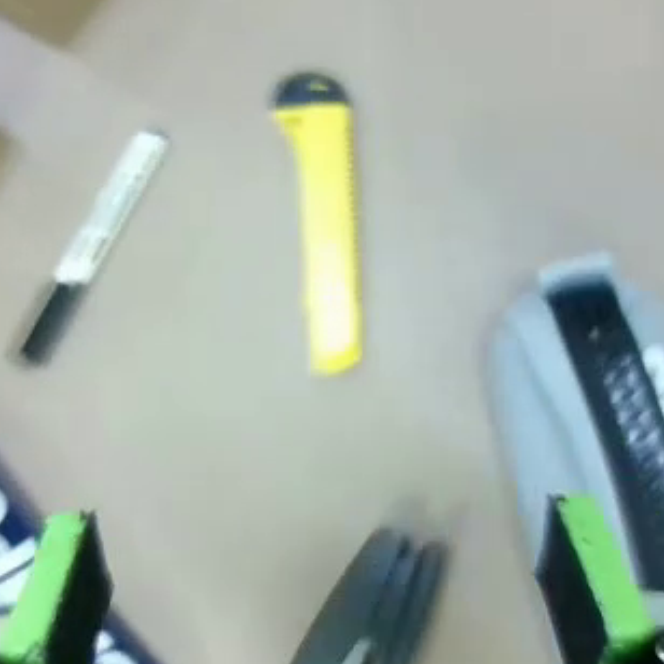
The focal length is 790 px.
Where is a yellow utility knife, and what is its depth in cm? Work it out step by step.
Pixel: (311, 104)
Edges: (307, 75), (351, 367)
Size in pixels = √((351 − 307)² + (367 − 75)²) = 295 px
Physical size ≈ 14.3 cm
Distance = focal length × physical size / size in pixels = 790 × 14.3 / 295 = 38.3 cm
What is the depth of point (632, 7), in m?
0.361
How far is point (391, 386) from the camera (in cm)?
36.1
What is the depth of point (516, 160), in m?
0.363
